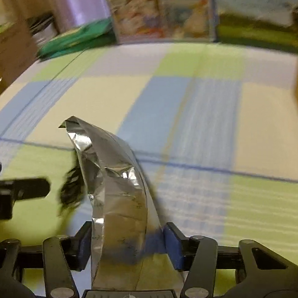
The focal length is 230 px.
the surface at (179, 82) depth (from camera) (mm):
346
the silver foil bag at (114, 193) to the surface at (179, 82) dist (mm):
270
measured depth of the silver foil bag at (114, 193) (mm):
116
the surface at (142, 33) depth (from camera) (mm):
461
